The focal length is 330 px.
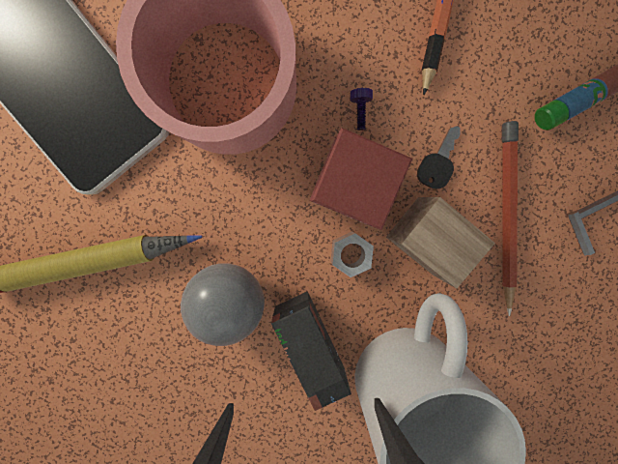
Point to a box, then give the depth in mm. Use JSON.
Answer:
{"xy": [310, 351], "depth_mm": 199}

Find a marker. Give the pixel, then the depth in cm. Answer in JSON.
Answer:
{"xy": [88, 260], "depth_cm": 20.6}

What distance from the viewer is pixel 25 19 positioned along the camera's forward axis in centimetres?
20.0

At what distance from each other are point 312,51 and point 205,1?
69mm

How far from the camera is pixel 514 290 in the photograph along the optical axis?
0.739 ft

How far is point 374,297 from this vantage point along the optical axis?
0.760 feet

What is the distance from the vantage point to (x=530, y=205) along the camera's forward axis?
228mm

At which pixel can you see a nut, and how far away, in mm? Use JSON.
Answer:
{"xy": [355, 266], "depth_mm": 218}

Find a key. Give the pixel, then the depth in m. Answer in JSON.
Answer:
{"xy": [438, 162], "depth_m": 0.220}

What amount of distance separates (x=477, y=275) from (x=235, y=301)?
0.555 ft

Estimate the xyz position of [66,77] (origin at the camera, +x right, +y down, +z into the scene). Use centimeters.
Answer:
(-15.2, -9.6, 20.4)

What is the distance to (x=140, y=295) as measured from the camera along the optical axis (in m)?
0.227

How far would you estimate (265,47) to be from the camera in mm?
213

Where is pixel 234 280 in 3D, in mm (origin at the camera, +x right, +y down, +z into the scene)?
(-43, 28, 188)

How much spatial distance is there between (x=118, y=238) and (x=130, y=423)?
0.135 metres

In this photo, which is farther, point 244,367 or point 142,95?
point 244,367

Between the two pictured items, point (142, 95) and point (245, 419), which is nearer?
point (142, 95)

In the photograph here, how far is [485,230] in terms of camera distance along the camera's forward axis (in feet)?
0.752

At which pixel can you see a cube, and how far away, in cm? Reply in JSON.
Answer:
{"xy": [360, 179], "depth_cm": 18.0}

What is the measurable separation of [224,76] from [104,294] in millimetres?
169

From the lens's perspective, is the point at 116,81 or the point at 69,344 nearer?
the point at 116,81

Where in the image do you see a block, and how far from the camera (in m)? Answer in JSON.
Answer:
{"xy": [440, 240], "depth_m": 0.193}

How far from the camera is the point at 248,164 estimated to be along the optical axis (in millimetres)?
220
